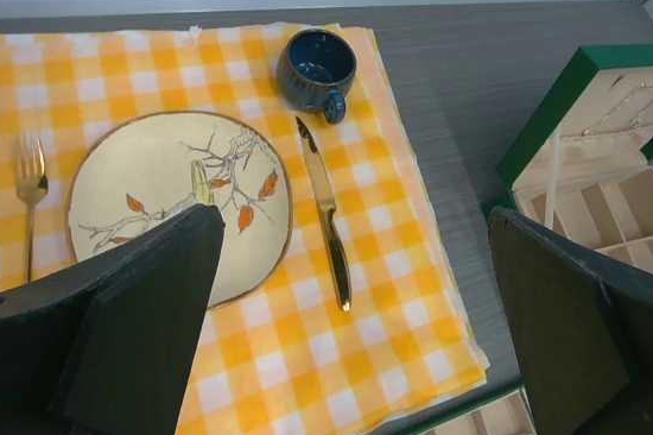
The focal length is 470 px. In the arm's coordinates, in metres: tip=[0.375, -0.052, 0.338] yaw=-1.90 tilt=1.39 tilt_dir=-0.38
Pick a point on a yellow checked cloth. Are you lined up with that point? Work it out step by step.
Yellow checked cloth: at (293, 367)
Spot straight below the gripper: (257, 342)
Gap right in the image ≈ 0.033 m
Gap up in the image ≈ -0.020 m
Image right, in the arm's axes = (cos(yaw), sin(yaw)) = (cos(-1.90), sin(-1.90)) = (-0.323, -0.946)
Image up, in the arm's axes = (-sin(yaw), cos(yaw)) = (0.946, -0.323)
Move = gap right × image right + gap up × image up = 0.033 × (-0.323, -0.946) + (-0.020) × (0.946, -0.323) = (-0.030, -0.025) m
New position = tip + move = (0.375, -0.052) + (-0.030, -0.025) = (0.345, -0.077) m
Length of the move = √((-0.030)² + (-0.025)²) = 0.039 m
Lined up (within 0.02 m)? 0.039 ≥ 0.02, so no
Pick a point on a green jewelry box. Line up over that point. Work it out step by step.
Green jewelry box: at (620, 101)
Spot straight below the gripper: (257, 342)
Gap right in the image ≈ 0.334 m
Gap up in the image ≈ 0.225 m
Image right, in the arm's axes = (cos(yaw), sin(yaw)) = (cos(-1.90), sin(-1.90)) = (-0.323, -0.946)
Image up, in the arm's axes = (-sin(yaw), cos(yaw)) = (0.946, -0.323)
Move = gap right × image right + gap up × image up = 0.334 × (-0.323, -0.946) + 0.225 × (0.946, -0.323) = (0.105, -0.389) m
New position = tip + move = (0.375, -0.052) + (0.105, -0.389) = (0.480, -0.441) m
Length of the move = √(0.105² + (-0.389)²) = 0.403 m
Already lined up (within 0.02 m)? 0.403 ≥ 0.02, so no
